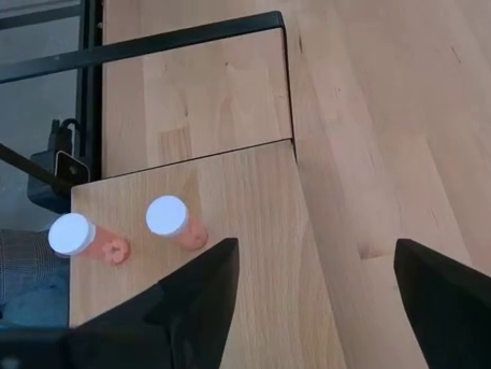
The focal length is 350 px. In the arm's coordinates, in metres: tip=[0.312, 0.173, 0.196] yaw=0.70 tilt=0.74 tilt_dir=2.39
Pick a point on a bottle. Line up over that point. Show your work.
Bottle: at (172, 224)
Spot straight below the gripper: (329, 298)
Offset right in the picture ≈ -0.097 m
Offset up in the picture ≈ 0.040 m
Picture right, in the arm's axes = (cos(yaw), sin(yaw)) = (cos(0.70), sin(0.70)) = (0.765, 0.644)
Picture up, in the arm's axes = (-sin(yaw), cos(yaw)) = (-0.644, 0.765)
Move = offset right · picture right + offset up · picture up = -0.097 · (0.765, 0.644) + 0.040 · (-0.644, 0.765) = (-0.100, -0.032) m
New position = tip + move = (0.312, 0.173) + (-0.100, -0.032) = (0.212, 0.141) m
Length of the move = √((-0.100)² + (-0.032)²) = 0.105 m
Lined up before the move (within 0.02 m)? 0.105 ≥ 0.02, so no
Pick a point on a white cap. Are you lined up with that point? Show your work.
White cap: at (73, 230)
Spot straight below the gripper: (329, 298)
Offset right in the picture ≈ -0.161 m
Offset up in the picture ≈ 0.036 m
Picture right, in the arm's axes = (cos(yaw), sin(yaw)) = (cos(0.70), sin(0.70)) = (0.765, 0.644)
Picture up, in the arm's axes = (-sin(yaw), cos(yaw)) = (-0.644, 0.765)
Move = offset right · picture right + offset up · picture up = -0.161 · (0.765, 0.644) + 0.036 · (-0.644, 0.765) = (-0.146, -0.076) m
New position = tip + move = (0.312, 0.173) + (-0.146, -0.076) = (0.166, 0.097) m
Length of the move = √((-0.146)² + (-0.076)²) = 0.165 m
Lined up (within 0.02 m)? 0.165 ≥ 0.02, so no
